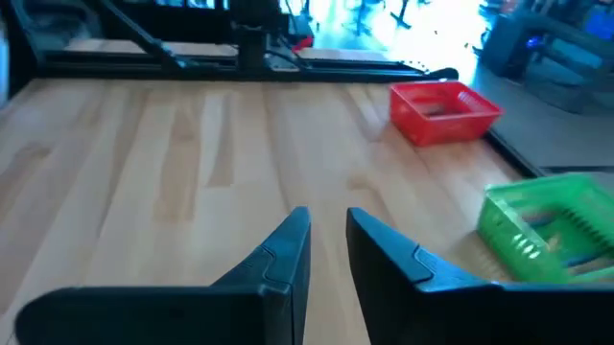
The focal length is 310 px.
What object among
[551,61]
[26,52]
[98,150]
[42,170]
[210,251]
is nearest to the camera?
[210,251]

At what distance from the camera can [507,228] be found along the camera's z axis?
30.8 centimetres

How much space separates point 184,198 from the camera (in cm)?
34.6

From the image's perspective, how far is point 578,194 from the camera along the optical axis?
1.200 feet

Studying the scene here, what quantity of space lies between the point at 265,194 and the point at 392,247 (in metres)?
0.299

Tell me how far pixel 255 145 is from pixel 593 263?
16.14 inches

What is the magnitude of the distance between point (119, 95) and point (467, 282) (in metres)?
0.573

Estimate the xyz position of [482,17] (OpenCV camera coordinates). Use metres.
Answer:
(1.929, -1.696, 3.421)

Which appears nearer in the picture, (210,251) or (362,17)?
(210,251)

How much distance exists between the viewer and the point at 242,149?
42.7cm

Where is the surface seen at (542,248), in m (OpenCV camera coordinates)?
(0.209, 0.068, 0.275)

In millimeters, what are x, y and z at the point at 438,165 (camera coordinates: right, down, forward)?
(188, -9, 447)

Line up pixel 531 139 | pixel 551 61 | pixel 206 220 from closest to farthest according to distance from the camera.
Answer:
pixel 206 220 → pixel 531 139 → pixel 551 61

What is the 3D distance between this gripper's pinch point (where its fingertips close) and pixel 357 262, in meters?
0.018

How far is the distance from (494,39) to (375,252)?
3838 millimetres

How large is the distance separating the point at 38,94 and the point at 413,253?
615 millimetres

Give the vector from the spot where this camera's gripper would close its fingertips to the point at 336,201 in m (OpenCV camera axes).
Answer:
(0.024, 0.016, 0.260)

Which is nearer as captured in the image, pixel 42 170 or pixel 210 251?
pixel 210 251

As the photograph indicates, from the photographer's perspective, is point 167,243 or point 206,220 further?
point 206,220

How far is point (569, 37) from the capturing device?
2.787 metres

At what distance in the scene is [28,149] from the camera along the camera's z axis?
0.380 meters

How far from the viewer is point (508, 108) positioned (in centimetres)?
257.4

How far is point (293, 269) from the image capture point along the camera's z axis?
0.213 ft

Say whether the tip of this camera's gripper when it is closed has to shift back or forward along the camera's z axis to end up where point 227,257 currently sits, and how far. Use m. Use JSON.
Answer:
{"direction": "forward", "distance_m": 0.188}

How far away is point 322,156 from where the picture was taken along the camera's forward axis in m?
0.433

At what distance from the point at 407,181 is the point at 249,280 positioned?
380 mm

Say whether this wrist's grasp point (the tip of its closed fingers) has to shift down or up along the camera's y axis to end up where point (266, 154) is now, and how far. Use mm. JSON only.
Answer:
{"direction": "up", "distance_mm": 42}
